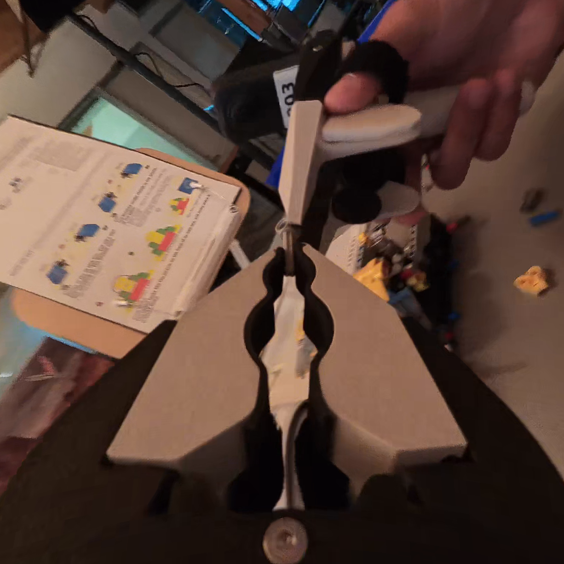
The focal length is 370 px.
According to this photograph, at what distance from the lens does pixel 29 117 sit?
12.773ft

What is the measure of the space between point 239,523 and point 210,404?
0.03m

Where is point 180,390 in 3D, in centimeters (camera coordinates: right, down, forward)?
(-2.0, 2.2, 7.7)

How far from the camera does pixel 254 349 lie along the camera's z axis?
0.09 meters

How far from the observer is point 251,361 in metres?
0.08

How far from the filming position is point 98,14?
4560mm

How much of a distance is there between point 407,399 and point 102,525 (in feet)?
0.18

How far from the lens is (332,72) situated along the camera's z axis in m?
0.18

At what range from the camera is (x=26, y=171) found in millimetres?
612

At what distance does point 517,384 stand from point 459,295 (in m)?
0.09

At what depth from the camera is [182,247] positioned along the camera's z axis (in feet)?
1.86

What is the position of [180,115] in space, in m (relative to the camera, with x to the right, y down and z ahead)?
(-1.270, -2.109, 4.768)

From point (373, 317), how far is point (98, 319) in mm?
494

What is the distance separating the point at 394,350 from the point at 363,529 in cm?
4.2

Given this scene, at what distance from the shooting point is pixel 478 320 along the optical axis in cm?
24.4

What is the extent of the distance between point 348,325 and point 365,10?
1.91 meters

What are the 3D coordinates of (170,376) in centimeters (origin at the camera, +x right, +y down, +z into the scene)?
(-2.3, 2.0, 8.0)

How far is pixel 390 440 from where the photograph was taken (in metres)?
0.07
